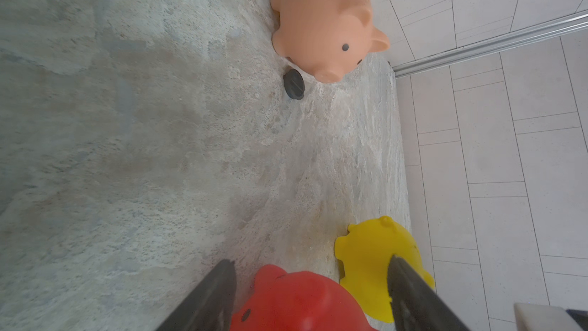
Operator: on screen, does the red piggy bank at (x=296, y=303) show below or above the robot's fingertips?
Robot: below
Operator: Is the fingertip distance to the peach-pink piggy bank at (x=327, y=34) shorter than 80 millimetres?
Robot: no
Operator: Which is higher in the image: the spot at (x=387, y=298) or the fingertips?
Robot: the fingertips
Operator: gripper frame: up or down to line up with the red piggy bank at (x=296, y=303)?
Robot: down
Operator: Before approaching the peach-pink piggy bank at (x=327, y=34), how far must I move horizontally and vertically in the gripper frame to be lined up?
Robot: right: 13 millimetres and up: 62 millimetres
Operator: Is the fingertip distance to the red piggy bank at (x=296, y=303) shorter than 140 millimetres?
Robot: yes
